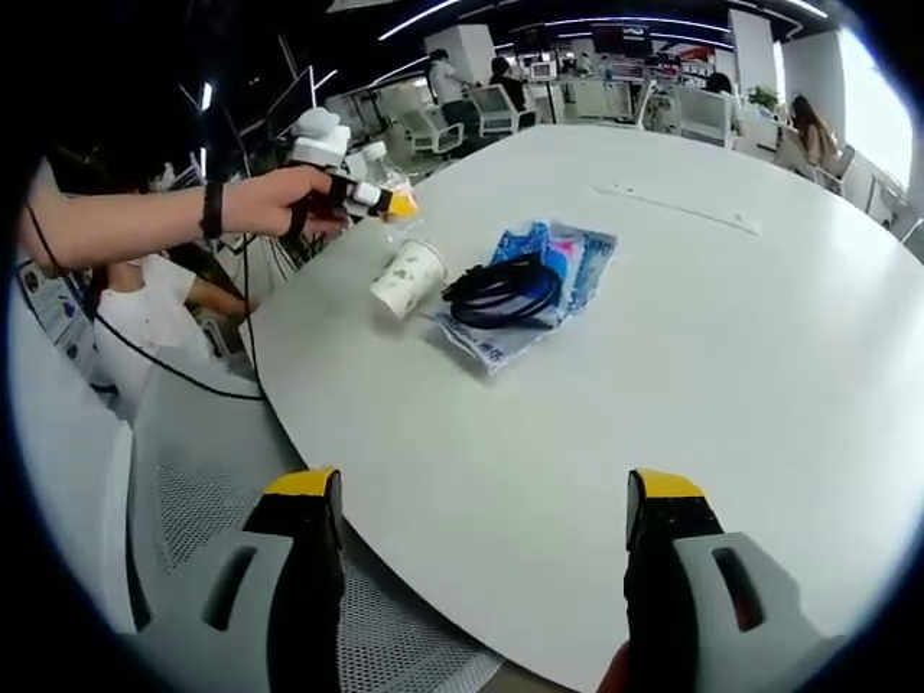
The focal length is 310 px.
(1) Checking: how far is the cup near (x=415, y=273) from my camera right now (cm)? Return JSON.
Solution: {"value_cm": 31.8}
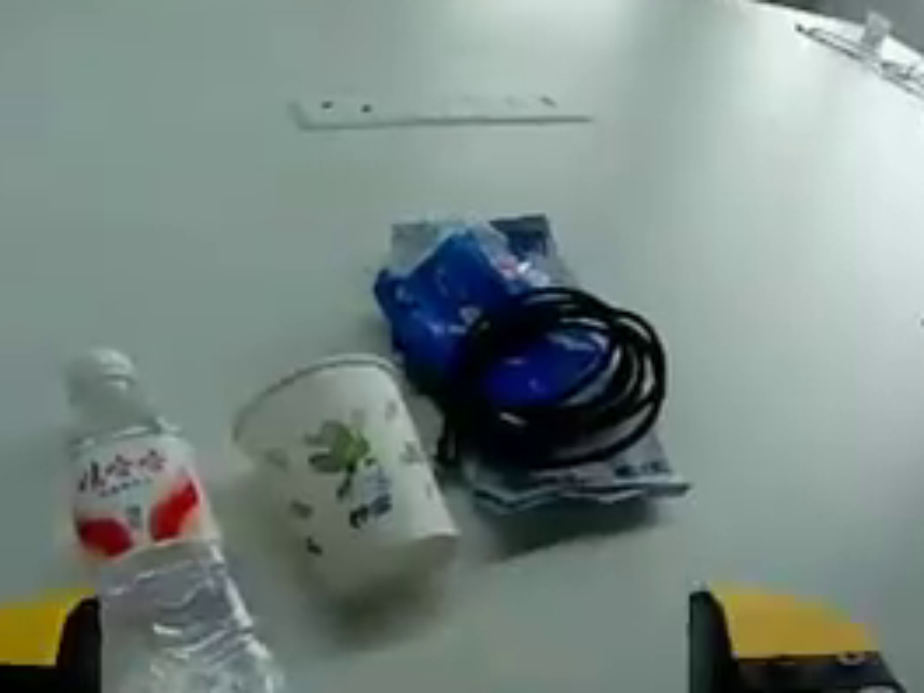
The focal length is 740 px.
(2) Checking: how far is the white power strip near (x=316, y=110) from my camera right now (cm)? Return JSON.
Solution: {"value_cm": 60.9}
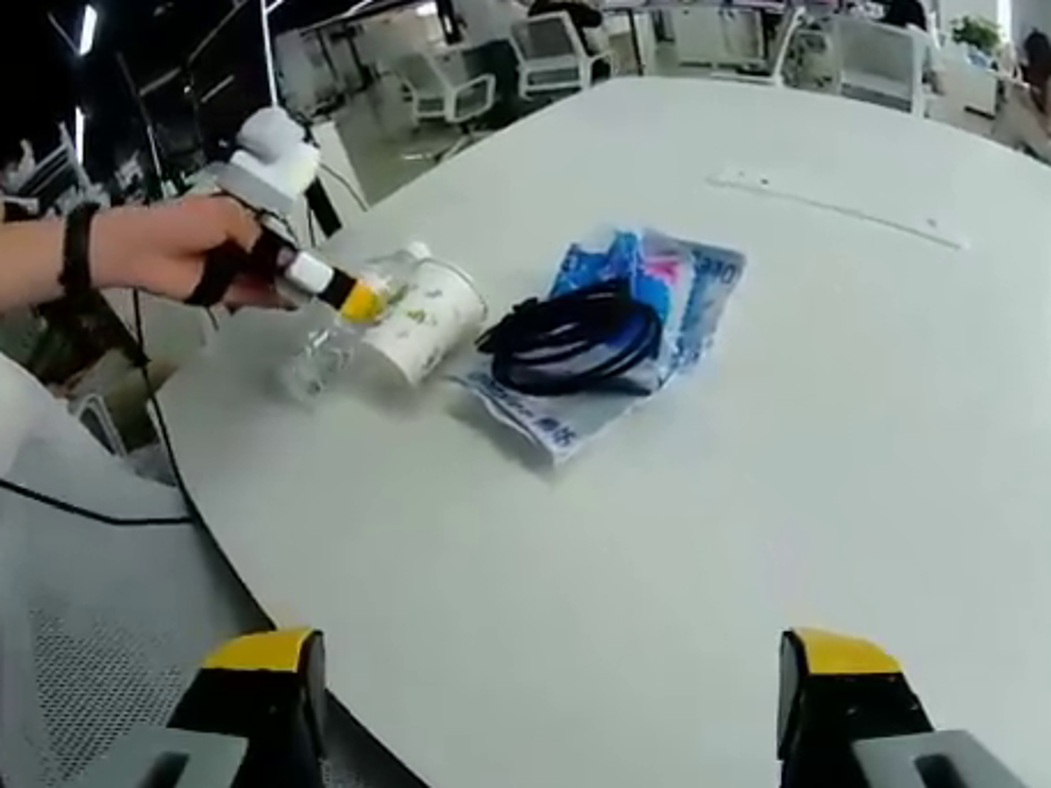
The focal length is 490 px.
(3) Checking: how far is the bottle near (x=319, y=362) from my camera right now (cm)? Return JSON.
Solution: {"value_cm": 37.2}
